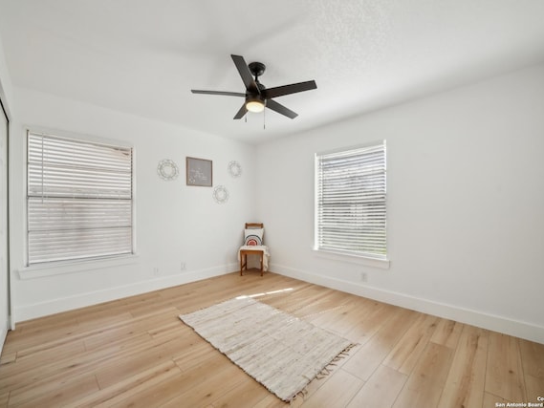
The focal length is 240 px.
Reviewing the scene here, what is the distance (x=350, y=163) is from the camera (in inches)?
150

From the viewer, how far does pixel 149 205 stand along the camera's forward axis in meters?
3.80

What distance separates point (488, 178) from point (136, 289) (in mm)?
4700

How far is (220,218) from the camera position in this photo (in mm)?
4720

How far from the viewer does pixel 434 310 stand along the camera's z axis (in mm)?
2920

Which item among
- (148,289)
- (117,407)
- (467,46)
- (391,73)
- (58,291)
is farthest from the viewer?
(148,289)

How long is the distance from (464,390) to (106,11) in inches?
147

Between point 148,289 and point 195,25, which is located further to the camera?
point 148,289

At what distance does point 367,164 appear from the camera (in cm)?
361

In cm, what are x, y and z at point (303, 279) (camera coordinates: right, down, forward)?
(56, 135, 434)

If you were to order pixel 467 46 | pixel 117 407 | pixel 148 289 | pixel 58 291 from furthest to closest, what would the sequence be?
pixel 148 289, pixel 58 291, pixel 467 46, pixel 117 407

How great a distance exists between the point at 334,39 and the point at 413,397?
9.08 feet

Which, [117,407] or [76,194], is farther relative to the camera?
[76,194]

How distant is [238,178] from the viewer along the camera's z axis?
501 centimetres

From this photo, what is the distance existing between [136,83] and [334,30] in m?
2.16

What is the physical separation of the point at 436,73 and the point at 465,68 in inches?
9.4

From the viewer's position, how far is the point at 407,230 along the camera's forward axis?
3178 millimetres

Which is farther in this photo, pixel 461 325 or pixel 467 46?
pixel 461 325

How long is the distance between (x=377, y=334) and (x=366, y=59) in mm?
2722

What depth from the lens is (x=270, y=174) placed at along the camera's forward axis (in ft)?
16.5

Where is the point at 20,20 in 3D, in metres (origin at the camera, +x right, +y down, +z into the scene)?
(-1.88, -1.37, 1.82)

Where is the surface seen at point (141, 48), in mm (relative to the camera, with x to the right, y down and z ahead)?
(-1141, -1366, 2136)

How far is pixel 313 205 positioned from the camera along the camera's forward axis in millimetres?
4263
